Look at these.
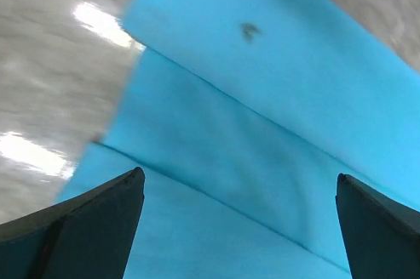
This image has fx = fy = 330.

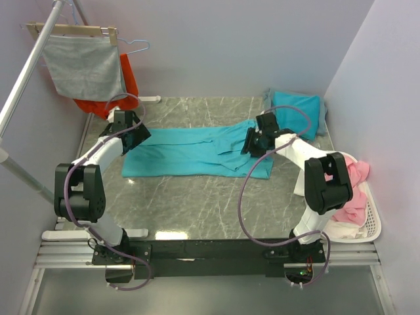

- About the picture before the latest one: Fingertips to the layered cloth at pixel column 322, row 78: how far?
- 12.1 cm from the fingertips.
